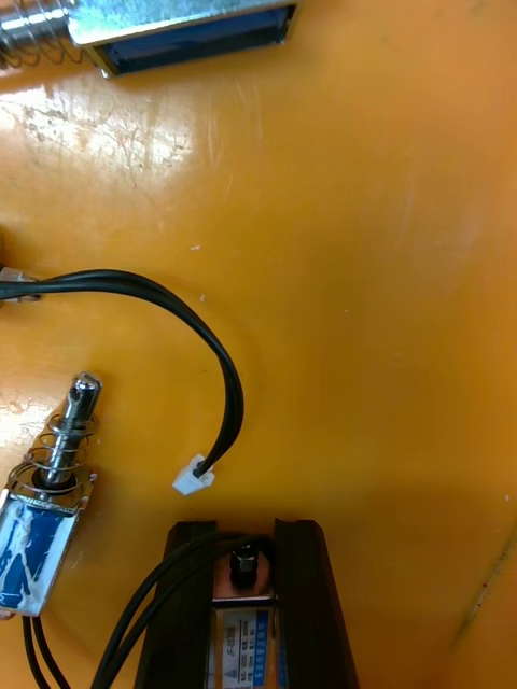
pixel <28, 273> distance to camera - 76 millimetres
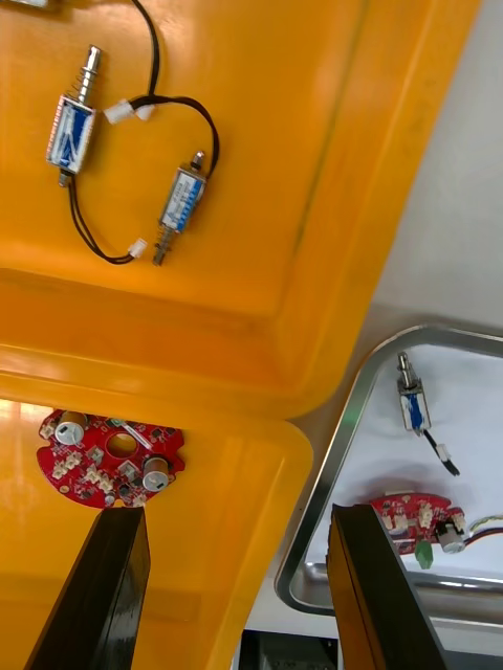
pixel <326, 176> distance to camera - 197 millimetres
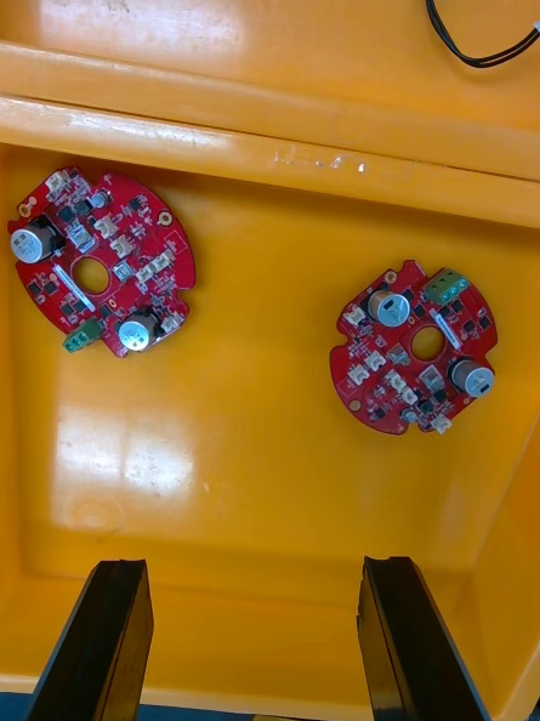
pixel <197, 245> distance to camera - 236 millimetres
